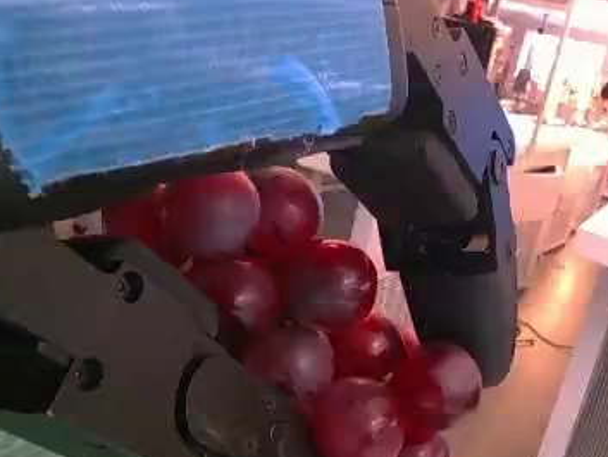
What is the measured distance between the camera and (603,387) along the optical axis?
1212 millimetres

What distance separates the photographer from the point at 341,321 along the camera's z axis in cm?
12.6

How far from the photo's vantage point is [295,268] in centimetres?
12.7

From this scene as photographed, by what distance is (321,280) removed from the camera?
0.125 meters

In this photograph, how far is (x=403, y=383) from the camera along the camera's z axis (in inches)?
5.01
